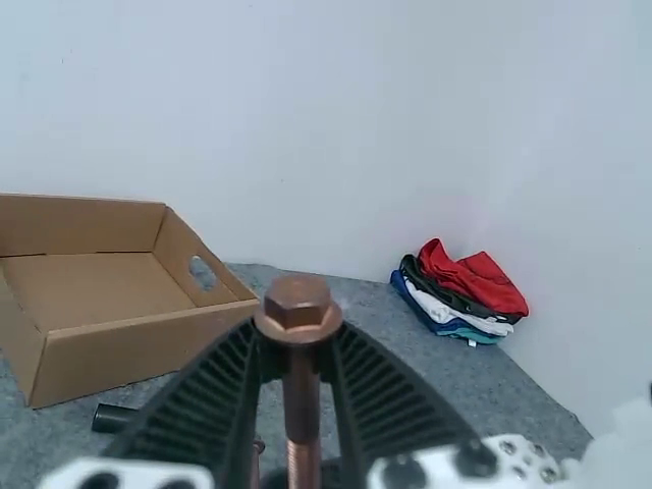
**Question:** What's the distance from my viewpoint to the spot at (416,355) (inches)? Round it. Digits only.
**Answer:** 25

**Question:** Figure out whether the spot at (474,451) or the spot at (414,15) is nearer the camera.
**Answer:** spot at (474,451)

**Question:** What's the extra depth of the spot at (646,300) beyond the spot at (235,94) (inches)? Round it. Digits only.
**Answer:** 4

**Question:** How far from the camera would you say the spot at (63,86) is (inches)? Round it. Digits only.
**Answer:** 17

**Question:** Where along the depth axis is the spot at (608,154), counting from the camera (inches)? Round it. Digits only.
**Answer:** 27

